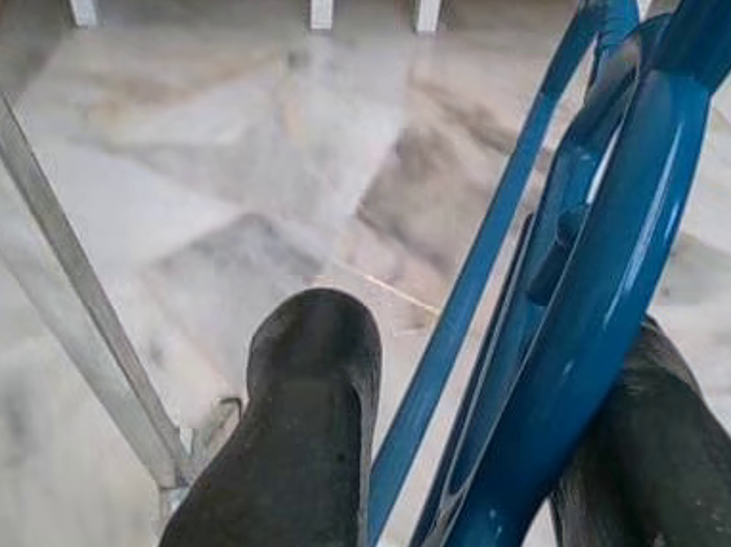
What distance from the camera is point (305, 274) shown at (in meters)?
1.016

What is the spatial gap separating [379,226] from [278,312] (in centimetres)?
98.0

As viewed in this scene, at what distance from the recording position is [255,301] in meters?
0.984

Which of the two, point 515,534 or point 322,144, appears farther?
point 322,144

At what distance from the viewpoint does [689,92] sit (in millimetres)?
76

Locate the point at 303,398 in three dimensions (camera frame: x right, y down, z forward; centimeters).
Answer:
(-0.6, 1.2, 7.3)

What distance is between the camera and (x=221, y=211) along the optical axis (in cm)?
108.0

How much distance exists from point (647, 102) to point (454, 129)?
3.848 feet

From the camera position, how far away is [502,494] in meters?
0.073

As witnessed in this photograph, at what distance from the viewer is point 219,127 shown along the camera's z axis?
1.193 meters

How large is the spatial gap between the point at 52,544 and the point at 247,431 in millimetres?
812

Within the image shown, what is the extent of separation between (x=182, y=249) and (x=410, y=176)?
0.346 m

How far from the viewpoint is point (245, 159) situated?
115.0 cm

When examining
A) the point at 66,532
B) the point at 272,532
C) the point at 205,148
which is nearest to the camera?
the point at 272,532

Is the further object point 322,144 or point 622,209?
point 322,144

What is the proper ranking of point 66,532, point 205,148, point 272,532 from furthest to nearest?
1. point 205,148
2. point 66,532
3. point 272,532

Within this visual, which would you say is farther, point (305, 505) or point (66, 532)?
point (66, 532)

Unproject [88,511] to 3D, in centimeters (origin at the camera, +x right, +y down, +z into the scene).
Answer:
(-28.7, 24.8, 80.0)

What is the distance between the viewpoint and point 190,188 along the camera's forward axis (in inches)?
43.50

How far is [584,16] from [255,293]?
2.681 ft

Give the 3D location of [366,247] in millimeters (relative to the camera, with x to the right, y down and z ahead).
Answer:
(3, -34, 1053)

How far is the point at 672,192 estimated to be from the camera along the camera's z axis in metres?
0.073

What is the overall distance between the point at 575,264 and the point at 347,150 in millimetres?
1117
